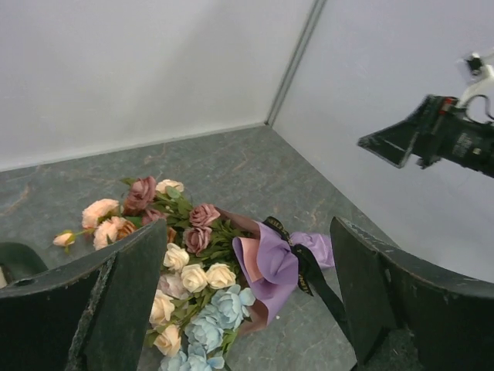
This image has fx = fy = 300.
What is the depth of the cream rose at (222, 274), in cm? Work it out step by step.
Real span ≈ 4.3 cm
Edges: (207, 279), (232, 272)
Span in pixels = √((232 − 207)² + (279 − 272)²) = 26 px
Depth = focal length × real span / span in pixels = 300 × 4.3 / 26 = 49.6 cm
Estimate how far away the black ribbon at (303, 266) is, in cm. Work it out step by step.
Real span ≈ 29.1 cm
Edges: (273, 217), (348, 340)
Span in pixels = √((348 − 273)² + (340 − 217)²) = 144 px
Depth = focal length × real span / span in pixels = 300 × 29.1 / 144 = 60.6 cm
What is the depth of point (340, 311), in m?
0.630
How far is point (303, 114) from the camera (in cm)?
104.8
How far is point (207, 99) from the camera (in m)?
0.894
